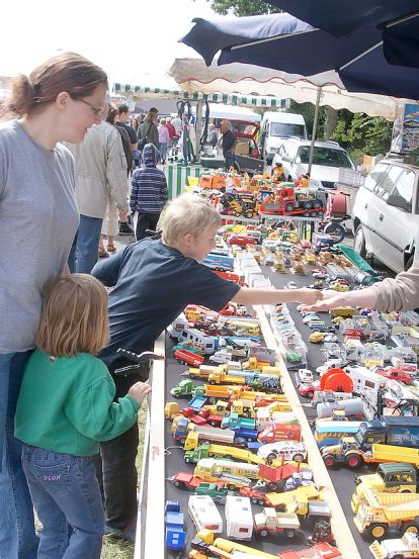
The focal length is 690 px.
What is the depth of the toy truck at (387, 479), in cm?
214.8
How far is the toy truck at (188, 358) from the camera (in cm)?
334.2
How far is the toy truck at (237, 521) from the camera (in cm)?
195.7
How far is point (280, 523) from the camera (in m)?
1.994
